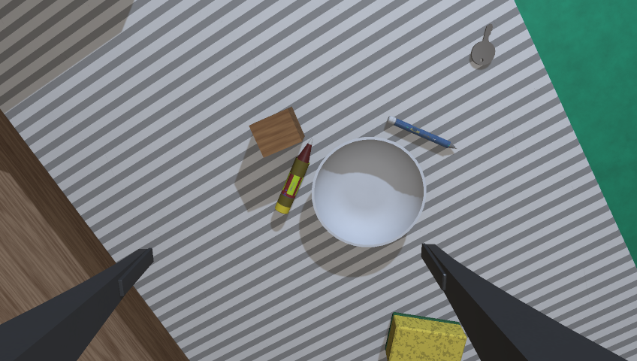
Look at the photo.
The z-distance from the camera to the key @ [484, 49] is 44.4 centimetres.
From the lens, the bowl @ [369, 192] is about 48.6 centimetres away.
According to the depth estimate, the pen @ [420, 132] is 46.3 centimetres from the camera.
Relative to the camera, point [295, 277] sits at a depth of 52.1 centimetres.
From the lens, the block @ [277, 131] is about 43.1 centimetres away.
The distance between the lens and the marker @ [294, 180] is 47.2 centimetres.
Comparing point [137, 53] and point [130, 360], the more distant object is point [130, 360].
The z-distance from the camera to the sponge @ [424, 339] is 49.7 centimetres.
